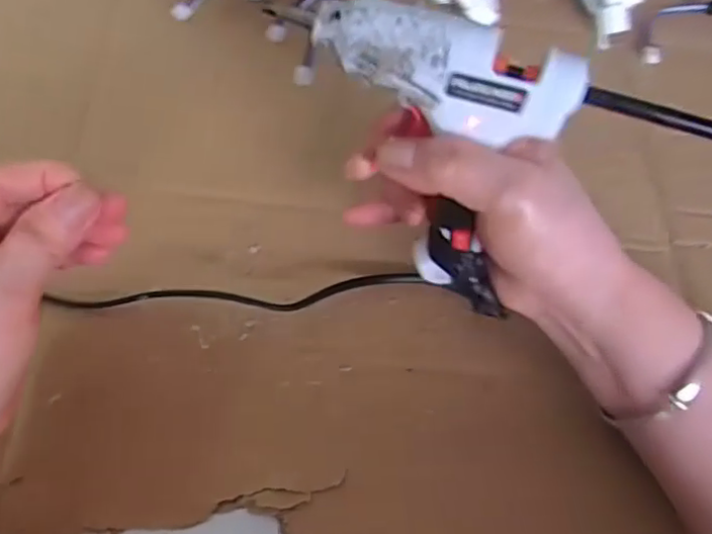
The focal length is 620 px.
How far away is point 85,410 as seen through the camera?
0.894ft

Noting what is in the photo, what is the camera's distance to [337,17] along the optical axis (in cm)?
24.6

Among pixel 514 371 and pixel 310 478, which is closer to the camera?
pixel 310 478

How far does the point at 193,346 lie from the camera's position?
294 mm

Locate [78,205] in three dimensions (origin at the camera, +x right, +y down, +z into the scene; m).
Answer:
(-0.103, -0.023, 0.214)

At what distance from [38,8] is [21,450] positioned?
290 mm

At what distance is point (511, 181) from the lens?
0.248 metres

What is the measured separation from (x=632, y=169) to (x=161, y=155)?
29.5 centimetres

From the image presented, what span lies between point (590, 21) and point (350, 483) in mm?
377

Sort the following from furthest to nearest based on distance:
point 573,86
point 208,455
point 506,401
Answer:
point 506,401 > point 208,455 > point 573,86

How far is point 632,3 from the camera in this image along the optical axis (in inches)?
19.37

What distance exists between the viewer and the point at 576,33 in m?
0.488

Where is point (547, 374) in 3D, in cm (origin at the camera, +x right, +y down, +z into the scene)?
(8.8, 5.2, 31.9)

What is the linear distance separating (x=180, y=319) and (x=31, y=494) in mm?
103

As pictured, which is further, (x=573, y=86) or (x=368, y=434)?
(x=368, y=434)

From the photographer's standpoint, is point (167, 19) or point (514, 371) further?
point (167, 19)

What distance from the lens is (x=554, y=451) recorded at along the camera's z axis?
310mm

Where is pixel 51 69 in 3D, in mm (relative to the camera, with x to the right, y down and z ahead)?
(-194, -126, 365)

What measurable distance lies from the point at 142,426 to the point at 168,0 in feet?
0.952

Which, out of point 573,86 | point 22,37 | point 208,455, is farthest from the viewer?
point 22,37

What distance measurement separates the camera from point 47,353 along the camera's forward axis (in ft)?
0.900

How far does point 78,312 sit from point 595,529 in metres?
0.259

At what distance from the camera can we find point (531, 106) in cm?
24.9
